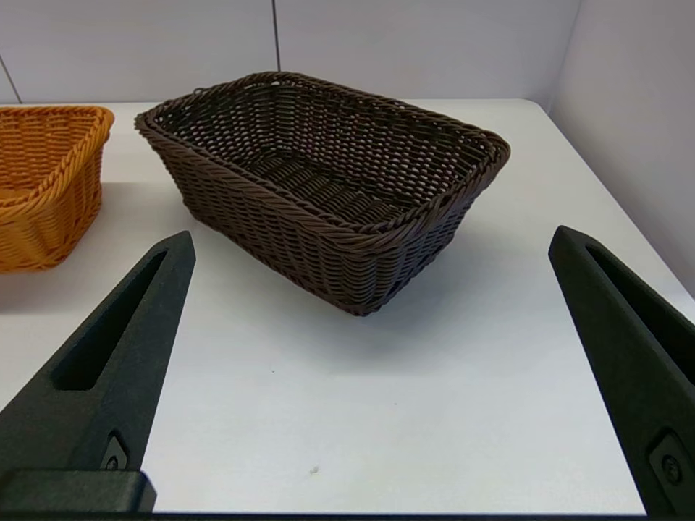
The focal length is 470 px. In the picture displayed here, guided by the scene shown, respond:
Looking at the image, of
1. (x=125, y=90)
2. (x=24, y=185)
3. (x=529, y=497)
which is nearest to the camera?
(x=529, y=497)

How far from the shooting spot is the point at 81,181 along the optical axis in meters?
0.41

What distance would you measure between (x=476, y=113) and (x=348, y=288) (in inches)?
19.17

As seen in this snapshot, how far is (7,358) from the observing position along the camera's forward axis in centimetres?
32.6

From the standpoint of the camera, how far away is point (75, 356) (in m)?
0.08

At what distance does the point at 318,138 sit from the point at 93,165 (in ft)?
0.79

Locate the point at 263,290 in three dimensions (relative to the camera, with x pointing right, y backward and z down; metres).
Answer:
(-0.074, -0.404, 0.026)

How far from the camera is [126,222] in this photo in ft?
1.55

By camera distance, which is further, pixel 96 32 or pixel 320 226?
pixel 96 32

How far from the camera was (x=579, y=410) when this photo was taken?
332 millimetres

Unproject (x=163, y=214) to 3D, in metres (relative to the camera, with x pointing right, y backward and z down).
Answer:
(-0.198, -0.485, -0.050)

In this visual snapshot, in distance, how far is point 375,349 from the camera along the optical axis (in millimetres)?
363

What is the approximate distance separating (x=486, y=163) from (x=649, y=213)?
0.28 metres

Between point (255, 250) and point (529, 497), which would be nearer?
point (529, 497)

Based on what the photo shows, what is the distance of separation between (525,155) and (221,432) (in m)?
0.52

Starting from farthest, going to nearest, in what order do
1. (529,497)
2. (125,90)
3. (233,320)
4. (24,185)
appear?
(125,90) → (24,185) → (233,320) → (529,497)

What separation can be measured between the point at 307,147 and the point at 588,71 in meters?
0.41

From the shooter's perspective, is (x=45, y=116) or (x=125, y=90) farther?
(x=125, y=90)

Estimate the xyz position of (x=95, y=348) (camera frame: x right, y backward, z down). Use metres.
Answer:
(-0.048, -0.083, 0.017)

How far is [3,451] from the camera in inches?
2.32

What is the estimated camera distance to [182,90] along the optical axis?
0.71 meters

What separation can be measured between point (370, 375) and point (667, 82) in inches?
17.85

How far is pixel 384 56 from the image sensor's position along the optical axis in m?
0.70
